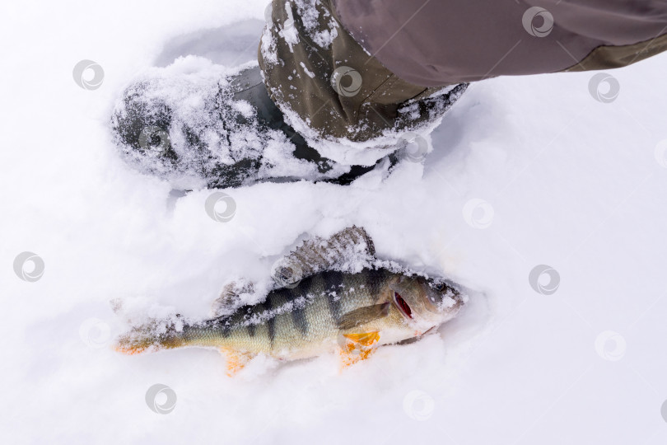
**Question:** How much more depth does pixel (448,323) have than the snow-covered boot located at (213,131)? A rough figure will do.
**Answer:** Roughly 3 inches.

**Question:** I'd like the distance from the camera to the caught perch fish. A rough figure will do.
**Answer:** Roughly 19 inches.

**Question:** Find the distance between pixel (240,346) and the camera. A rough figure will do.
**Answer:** Roughly 19 inches.

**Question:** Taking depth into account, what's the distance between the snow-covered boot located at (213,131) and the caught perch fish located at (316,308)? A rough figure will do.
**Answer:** Roughly 7 inches.

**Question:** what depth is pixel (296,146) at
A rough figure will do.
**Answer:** Roughly 18 inches.

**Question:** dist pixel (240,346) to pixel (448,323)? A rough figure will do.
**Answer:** Roughly 8 inches.

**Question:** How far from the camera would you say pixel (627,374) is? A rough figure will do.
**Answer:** Roughly 20 inches.

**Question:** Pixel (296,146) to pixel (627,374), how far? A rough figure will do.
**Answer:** Roughly 15 inches.

